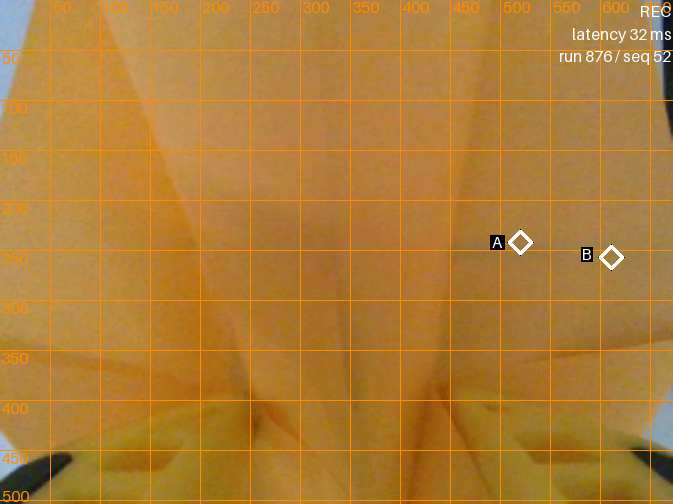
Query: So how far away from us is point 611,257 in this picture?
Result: Around 9.4 cm
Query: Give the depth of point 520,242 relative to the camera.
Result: Around 9.5 cm
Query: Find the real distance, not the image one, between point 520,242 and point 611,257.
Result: Around 2.1 cm
